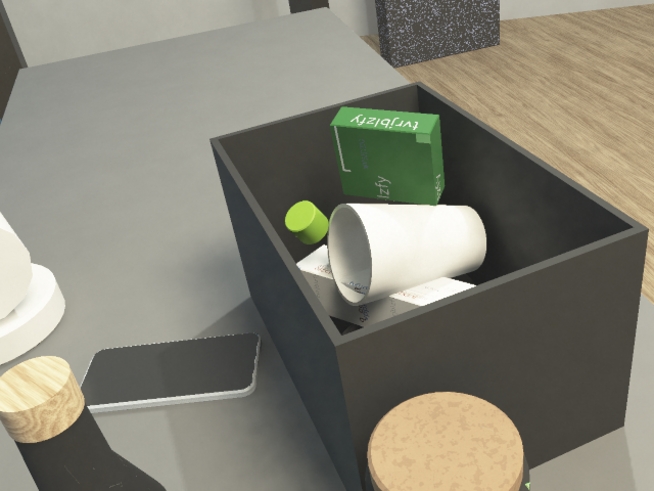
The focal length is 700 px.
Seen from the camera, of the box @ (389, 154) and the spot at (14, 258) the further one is the spot at (14, 258).
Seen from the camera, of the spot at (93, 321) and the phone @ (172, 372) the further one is the spot at (93, 321).
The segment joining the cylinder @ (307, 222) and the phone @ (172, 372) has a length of 17.7 cm.
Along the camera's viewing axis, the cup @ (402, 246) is 53.1 cm out.
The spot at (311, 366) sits 46.4 cm from the camera.
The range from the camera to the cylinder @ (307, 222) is 56.7 cm.
